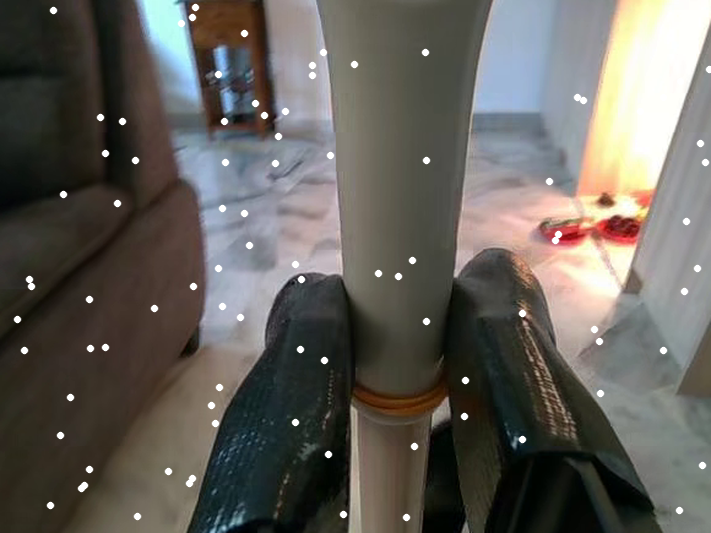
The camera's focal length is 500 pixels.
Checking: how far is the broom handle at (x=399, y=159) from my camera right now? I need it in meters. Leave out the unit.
0.073

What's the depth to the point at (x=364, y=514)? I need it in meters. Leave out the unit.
0.137

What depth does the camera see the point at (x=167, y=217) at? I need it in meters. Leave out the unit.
0.960

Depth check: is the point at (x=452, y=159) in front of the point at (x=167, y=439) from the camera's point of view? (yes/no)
yes

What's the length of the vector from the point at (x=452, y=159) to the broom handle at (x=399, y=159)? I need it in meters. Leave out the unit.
0.009

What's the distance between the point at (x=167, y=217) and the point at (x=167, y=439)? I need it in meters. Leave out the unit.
0.446

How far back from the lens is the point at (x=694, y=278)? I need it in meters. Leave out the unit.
1.037

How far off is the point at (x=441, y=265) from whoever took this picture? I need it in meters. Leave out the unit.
0.084

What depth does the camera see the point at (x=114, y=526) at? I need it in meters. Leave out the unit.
0.855

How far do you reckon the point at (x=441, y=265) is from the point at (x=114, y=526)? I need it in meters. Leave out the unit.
0.988

